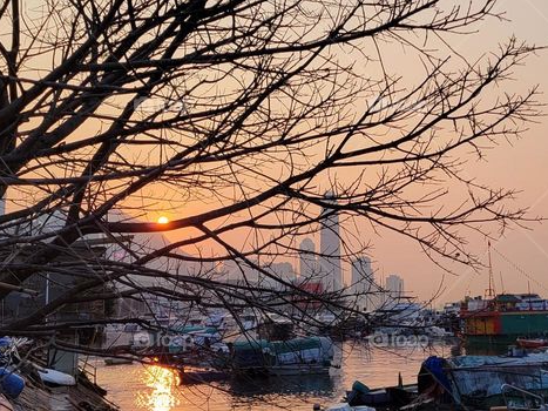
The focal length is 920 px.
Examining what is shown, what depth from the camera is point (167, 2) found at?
5867 millimetres

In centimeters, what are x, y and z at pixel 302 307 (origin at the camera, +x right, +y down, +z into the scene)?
(21, 75, 685)

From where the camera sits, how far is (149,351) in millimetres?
6969

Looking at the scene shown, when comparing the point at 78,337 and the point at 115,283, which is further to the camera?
the point at 78,337

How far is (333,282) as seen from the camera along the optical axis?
21.7 feet

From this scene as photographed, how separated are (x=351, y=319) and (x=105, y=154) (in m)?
1.93

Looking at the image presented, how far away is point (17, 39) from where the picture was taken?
649 cm

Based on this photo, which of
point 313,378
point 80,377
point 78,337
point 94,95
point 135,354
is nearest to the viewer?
point 94,95

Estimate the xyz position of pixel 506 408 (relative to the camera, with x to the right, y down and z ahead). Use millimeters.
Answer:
(8072, 7049, 31405)

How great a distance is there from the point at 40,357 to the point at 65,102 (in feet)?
68.5

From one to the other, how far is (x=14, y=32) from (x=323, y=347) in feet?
179

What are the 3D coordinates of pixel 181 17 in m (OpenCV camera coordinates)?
(-0.56, -1.15, 5.67)

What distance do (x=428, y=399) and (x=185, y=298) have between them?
105 ft

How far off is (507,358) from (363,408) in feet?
24.4

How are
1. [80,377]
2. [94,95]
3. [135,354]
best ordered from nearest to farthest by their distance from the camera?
[94,95]
[135,354]
[80,377]

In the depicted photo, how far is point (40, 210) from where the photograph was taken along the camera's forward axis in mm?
6740

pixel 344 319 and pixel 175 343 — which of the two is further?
pixel 175 343

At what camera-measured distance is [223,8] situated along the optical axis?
18.9ft

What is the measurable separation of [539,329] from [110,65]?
74.3 m

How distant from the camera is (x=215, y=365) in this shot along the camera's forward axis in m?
6.74

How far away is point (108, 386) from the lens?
59056mm

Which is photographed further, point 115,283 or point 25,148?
point 115,283

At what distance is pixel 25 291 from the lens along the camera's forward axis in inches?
257
